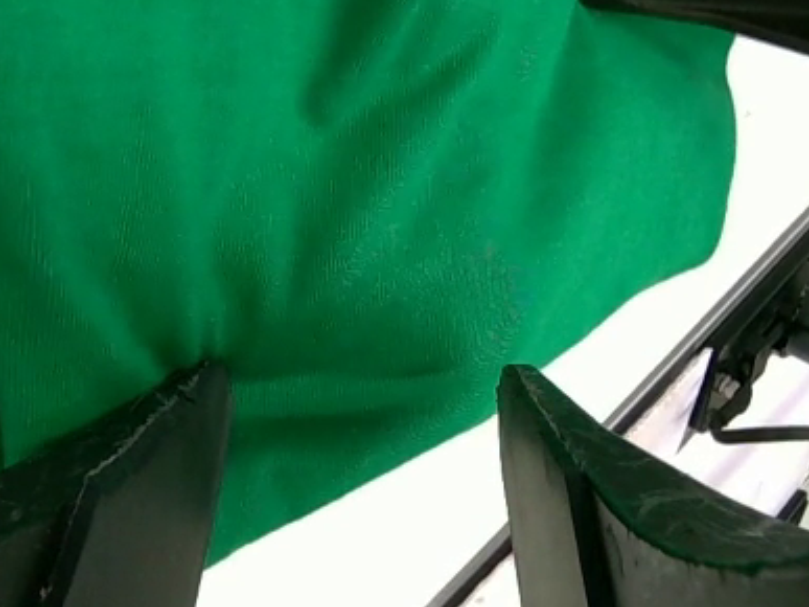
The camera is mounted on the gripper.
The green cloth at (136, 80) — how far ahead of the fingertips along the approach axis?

Approximately 9 millimeters

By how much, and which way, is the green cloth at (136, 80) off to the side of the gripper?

Left by 28 millimeters

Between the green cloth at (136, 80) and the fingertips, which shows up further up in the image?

The green cloth at (136, 80)

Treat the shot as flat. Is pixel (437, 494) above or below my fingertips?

Below

